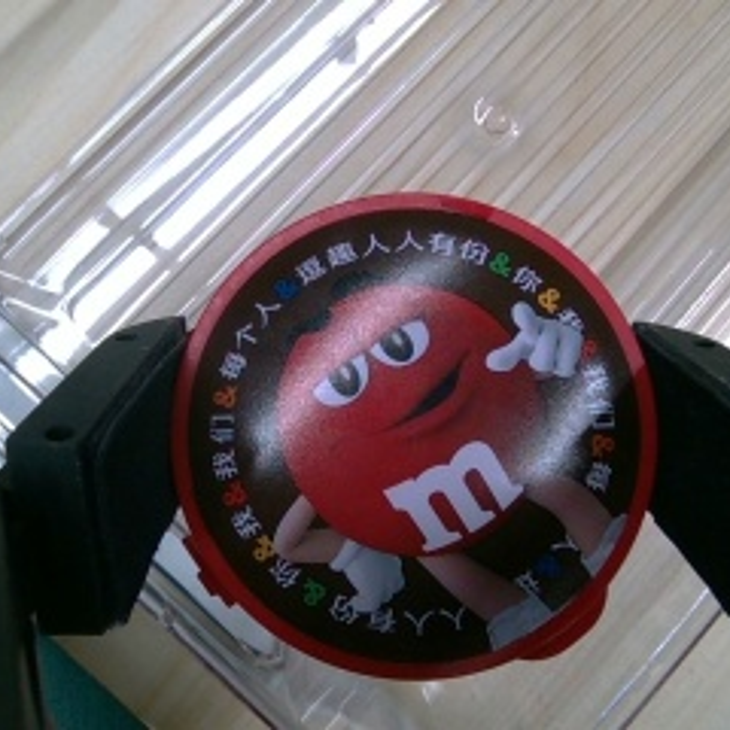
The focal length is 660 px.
To grasp the cartoon lid, what opening width is needed in mm? Answer in JSON. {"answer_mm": 57}
please estimate depth for the cartoon lid
(Unit: mm) Answer in JSON. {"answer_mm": 76}
